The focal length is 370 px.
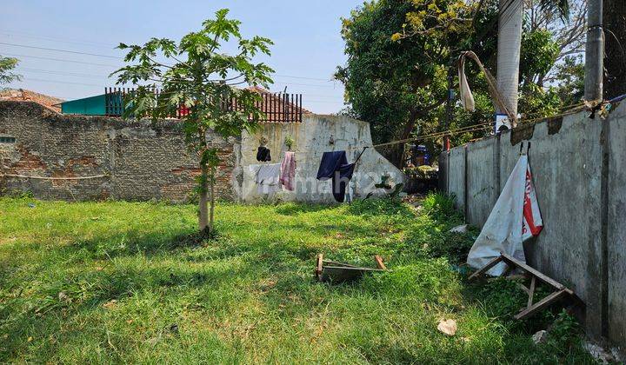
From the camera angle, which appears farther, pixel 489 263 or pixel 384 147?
pixel 384 147

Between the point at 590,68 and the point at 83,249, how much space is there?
6.64 metres

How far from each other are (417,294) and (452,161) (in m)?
5.85

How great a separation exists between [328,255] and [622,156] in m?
3.38

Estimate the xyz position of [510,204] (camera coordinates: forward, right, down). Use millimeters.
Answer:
(4051, 2151, 241)

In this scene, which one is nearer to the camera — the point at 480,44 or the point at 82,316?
the point at 82,316

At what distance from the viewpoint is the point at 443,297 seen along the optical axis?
3510 millimetres

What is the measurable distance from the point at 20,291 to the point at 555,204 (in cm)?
514

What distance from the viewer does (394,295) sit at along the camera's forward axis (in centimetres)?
348

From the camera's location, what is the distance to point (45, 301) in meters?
3.37

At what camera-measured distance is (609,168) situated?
2.43 meters

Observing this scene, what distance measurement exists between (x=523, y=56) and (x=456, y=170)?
4597 mm

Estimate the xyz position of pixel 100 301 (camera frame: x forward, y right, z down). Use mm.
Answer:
(3473, -1982, 1107)

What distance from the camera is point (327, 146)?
1051cm

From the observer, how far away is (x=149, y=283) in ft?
12.5

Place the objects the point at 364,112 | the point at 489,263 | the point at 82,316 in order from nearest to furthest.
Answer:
1. the point at 82,316
2. the point at 489,263
3. the point at 364,112

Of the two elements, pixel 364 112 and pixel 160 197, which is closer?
pixel 160 197

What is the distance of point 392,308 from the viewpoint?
3.20 metres

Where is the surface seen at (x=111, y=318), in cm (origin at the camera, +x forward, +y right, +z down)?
(312, -168, 114)

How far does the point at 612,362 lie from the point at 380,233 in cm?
433

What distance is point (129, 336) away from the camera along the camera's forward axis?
2.80 metres

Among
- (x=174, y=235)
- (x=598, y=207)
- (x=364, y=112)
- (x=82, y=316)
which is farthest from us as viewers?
(x=364, y=112)

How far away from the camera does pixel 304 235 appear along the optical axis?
6.19 metres
